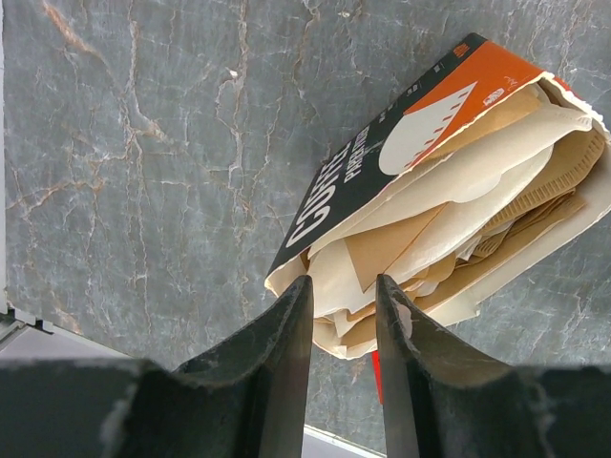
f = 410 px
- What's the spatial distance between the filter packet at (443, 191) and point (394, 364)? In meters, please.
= 0.080
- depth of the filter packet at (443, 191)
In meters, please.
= 0.144
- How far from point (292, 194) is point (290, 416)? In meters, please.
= 0.226
